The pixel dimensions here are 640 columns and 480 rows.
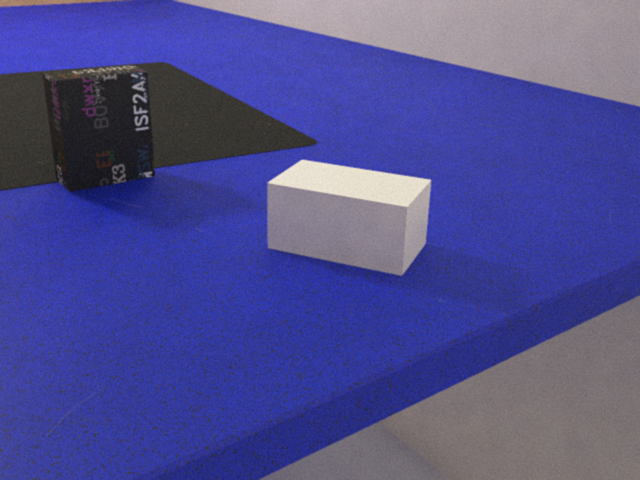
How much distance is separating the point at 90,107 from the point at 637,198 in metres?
0.413

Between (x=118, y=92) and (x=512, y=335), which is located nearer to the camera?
(x=512, y=335)

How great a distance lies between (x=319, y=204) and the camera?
1.427ft

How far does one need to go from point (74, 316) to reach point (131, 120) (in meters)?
0.213

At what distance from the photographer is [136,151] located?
1.835 feet

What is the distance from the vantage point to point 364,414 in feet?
1.119

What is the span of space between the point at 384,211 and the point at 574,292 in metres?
0.119

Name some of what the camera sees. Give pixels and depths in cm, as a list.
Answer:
- block (348, 215): 43.0 cm

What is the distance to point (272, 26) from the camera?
1341 millimetres

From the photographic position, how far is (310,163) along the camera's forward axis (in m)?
0.480

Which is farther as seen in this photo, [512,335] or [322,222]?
[322,222]

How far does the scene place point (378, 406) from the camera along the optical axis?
345 millimetres

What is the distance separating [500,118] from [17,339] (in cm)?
56.1

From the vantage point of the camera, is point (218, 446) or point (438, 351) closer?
point (218, 446)

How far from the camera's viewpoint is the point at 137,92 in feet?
1.783

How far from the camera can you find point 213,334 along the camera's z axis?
36.6 centimetres

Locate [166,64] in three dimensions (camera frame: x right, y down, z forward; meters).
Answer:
(-0.207, -0.237, 0.989)

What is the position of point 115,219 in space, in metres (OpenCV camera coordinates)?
(-0.139, -0.014, 0.498)
